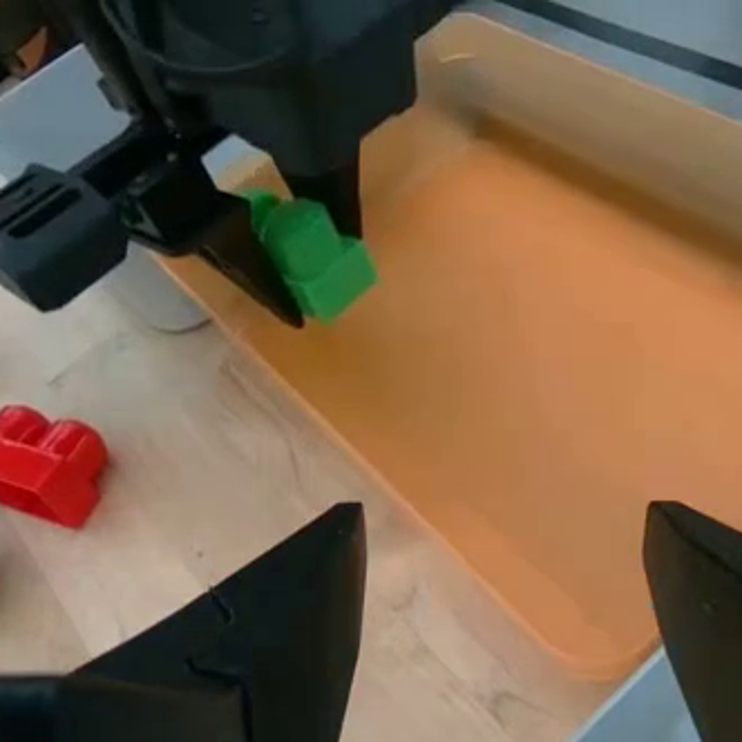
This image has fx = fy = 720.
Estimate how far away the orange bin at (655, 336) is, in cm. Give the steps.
True span ≈ 18.7 cm
Edges: (381, 480), (732, 123)
Apparent span = √((732 - 381)² + (480 - 123)²) = 501 px
Depth = focal length × true span / apparent span = 720 × 18.7 / 501 = 26.9 cm
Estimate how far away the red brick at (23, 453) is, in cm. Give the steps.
True span ≈ 4.3 cm
Edges: (6, 505), (37, 412)
Apparent span = √((37 - 6)² + (505 - 412)²) = 98 px
Depth = focal length × true span / apparent span = 720 × 4.3 / 98 = 31.6 cm
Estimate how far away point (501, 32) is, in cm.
31.7
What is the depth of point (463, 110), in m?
0.37
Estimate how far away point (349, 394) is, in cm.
31.2
